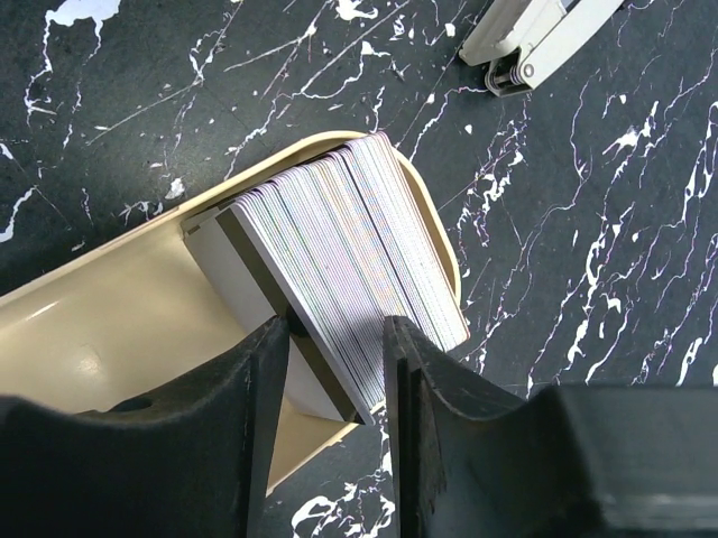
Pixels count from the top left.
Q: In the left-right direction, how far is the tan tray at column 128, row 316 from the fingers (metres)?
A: Left by 0.078 metres.
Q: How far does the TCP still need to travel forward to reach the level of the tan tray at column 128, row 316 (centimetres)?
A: 1.1 centimetres.
